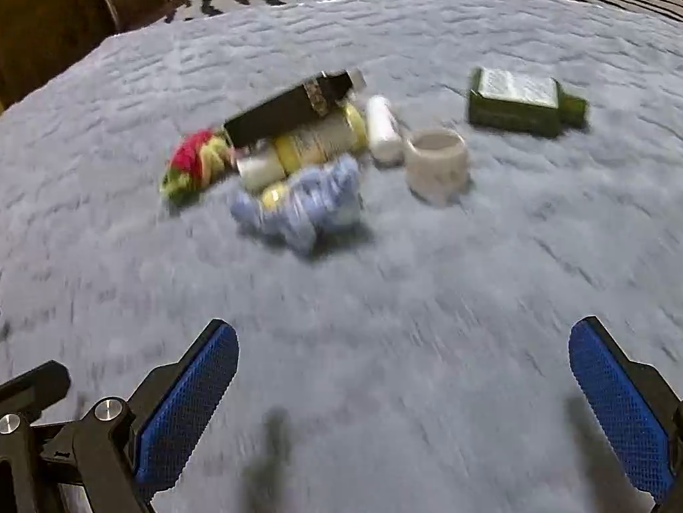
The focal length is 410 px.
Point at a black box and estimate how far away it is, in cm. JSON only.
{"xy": [294, 108], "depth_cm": 22.6}
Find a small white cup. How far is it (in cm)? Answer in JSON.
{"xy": [435, 162], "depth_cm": 20.8}
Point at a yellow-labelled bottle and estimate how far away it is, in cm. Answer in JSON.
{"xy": [314, 145], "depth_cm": 24.3}
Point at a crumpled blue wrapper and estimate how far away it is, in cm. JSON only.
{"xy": [301, 205], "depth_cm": 18.8}
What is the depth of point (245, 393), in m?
0.140
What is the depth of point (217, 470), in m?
0.116
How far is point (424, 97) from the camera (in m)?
0.311
